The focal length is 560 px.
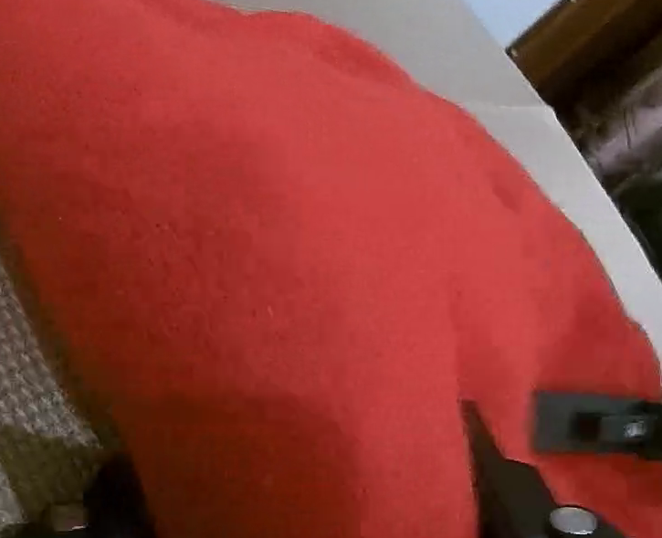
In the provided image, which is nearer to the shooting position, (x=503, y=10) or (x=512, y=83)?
(x=512, y=83)

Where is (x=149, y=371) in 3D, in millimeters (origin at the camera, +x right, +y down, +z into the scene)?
(-31, 18, 94)

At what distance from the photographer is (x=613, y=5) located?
806 millimetres

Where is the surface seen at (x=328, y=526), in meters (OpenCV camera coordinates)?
(0.000, 0.040, 0.083)

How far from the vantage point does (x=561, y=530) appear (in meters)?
0.08

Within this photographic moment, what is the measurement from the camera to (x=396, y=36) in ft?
1.27

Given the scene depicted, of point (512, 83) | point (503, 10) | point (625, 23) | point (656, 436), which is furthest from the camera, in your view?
point (625, 23)

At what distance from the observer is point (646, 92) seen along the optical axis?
96.0cm

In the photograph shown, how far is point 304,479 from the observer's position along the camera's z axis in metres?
0.09

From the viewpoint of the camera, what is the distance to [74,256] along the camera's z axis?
0.10 meters

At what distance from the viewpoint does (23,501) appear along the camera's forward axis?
0.10 metres

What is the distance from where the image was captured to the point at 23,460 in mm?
108

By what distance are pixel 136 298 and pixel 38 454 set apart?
51 millimetres

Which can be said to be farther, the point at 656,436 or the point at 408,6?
the point at 408,6

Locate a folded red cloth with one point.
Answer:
[226,239]

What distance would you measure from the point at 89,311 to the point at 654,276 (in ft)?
1.83

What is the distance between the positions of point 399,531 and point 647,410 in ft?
0.41

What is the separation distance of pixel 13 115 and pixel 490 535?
0.13m
